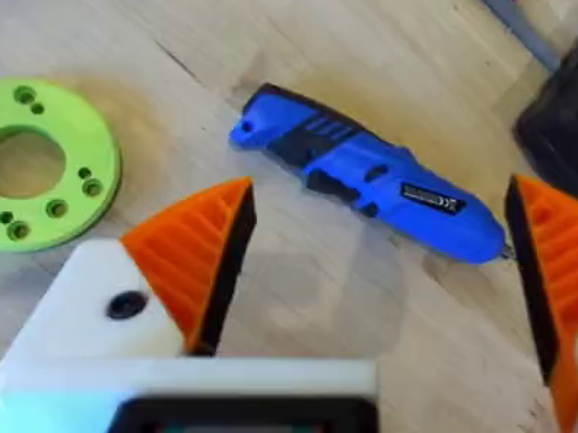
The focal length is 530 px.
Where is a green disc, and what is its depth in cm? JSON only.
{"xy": [3, 107], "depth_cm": 26.7}
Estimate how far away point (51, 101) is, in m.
0.28
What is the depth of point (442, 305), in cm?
38.9
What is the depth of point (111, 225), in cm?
29.9
